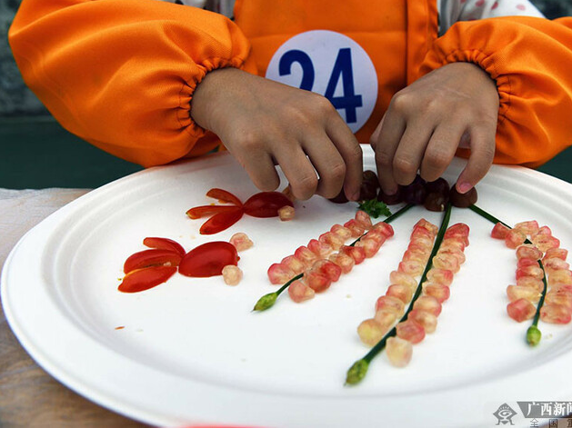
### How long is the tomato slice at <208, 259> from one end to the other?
About 2.6cm.

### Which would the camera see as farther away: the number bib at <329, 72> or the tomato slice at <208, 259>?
The number bib.

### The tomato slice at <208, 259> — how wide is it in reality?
About 1.4cm.

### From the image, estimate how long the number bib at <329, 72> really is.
About 6.4cm.

